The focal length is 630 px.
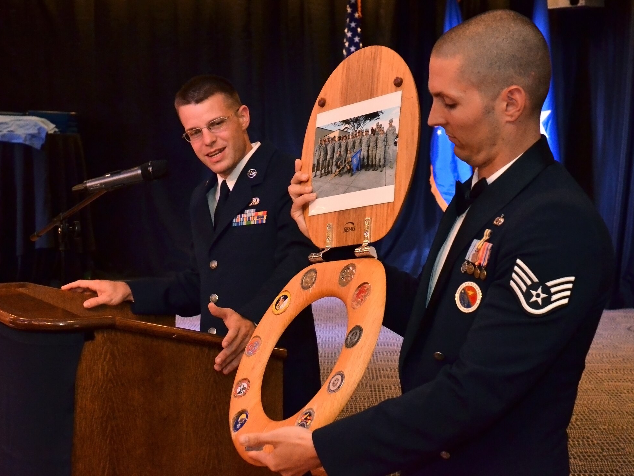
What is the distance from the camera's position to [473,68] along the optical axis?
1.03 metres

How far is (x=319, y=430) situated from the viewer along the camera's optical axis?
3.13ft

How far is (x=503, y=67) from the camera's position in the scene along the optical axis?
40.1 inches

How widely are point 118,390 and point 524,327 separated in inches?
30.4

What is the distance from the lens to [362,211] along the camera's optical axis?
4.04 ft

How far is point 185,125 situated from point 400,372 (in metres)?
1.03

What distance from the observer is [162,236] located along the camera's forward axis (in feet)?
19.2

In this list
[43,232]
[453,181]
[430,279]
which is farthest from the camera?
[453,181]

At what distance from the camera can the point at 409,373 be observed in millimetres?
1139

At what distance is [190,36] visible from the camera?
5.65 meters

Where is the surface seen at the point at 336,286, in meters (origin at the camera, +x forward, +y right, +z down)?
(1.18, 0.04, 0.09)

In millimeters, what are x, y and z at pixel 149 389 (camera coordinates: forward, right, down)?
(1268, -336, 303)

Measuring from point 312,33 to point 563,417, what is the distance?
4973mm

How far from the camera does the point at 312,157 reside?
1.37 m

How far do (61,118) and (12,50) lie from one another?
3.89 ft

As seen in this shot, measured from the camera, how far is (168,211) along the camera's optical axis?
5.83 m

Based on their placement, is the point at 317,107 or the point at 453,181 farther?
the point at 453,181

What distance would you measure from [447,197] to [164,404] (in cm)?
426

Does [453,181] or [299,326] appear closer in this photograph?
[299,326]

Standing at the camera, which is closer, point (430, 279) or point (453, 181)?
point (430, 279)

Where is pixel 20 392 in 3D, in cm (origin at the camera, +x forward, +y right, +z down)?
(122, -57, 30)

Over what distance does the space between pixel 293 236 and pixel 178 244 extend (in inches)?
173

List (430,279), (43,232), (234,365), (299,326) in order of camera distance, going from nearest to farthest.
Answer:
1. (430,279)
2. (234,365)
3. (299,326)
4. (43,232)
